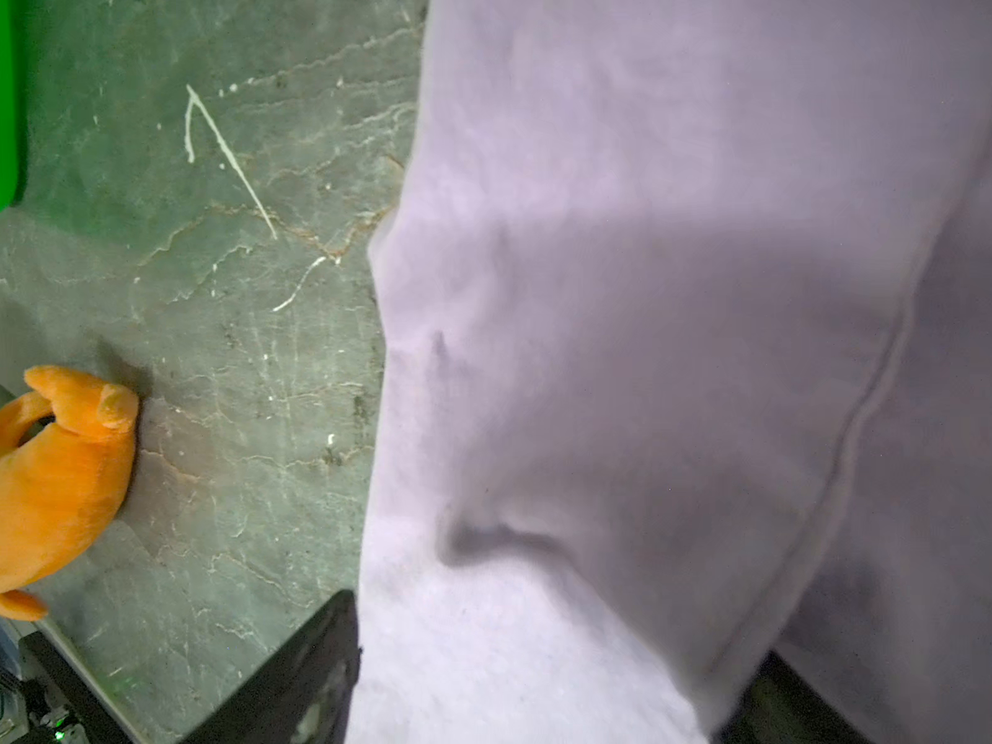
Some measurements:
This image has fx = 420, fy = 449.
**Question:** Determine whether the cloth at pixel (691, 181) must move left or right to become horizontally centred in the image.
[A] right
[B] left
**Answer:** [B] left

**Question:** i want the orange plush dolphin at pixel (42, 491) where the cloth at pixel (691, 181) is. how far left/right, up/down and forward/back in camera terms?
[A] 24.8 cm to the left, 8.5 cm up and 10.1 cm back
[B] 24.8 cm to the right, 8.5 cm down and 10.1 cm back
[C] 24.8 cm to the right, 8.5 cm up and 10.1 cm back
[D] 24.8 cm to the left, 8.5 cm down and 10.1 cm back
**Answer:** [C] 24.8 cm to the right, 8.5 cm up and 10.1 cm back

